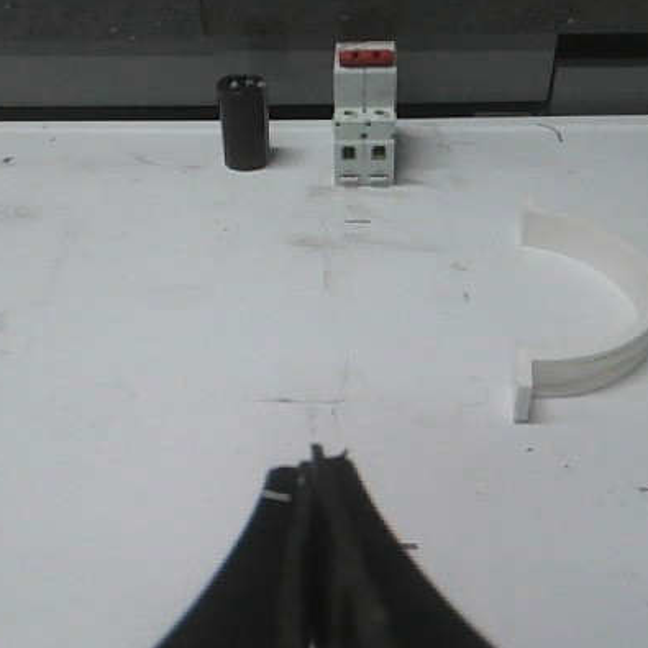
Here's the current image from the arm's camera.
From the wrist camera's point of view, how high or low is the breaker relative to the gripper's aim, in centimetres? Roughly is fine.
Answer: 1 centimeter up
How far is the breaker displaced sideways from the gripper fingers?
A: 3 centimeters to the right
B: 3 centimeters to the left
Answer: A
sideways and vertical correction to aim the gripper at the black cylinder?
A: 4 centimeters to the right, 0 centimeters up
B: 4 centimeters to the left, 0 centimeters up
Answer: B
What forward advance puts the fingertips level with the black cylinder?
A: 25 centimeters
B: 17 centimeters
C: 39 centimeters
Answer: C
Moving forward 80 centimeters along where it's aimed, does the hand stay short of the breaker?
A: Yes
B: No
Answer: B
